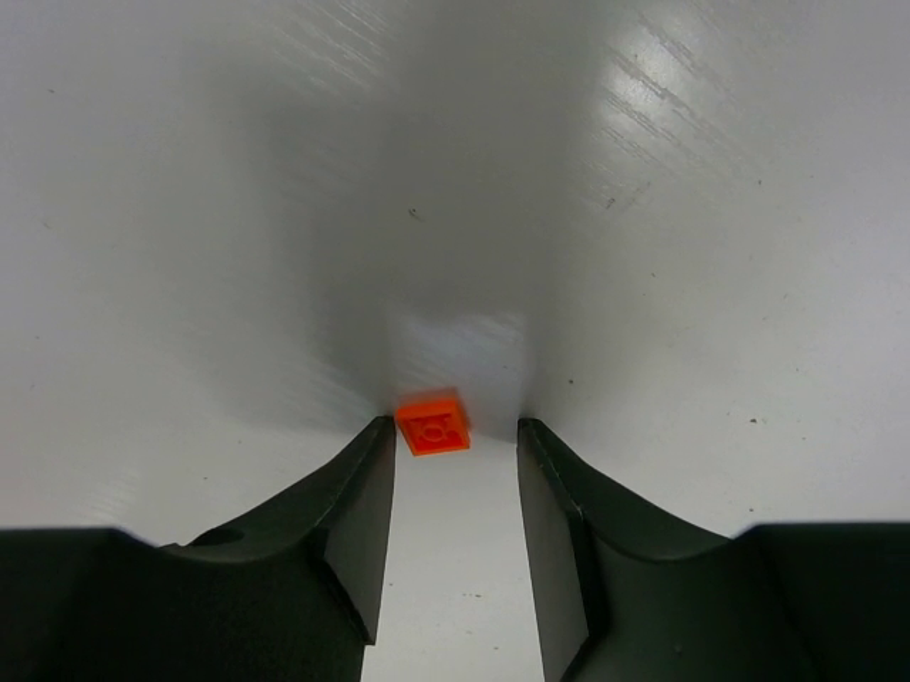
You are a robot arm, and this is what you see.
How far to the left or right of where the gripper is pointing is the small orange brick? [cm]
left by 0.5 cm
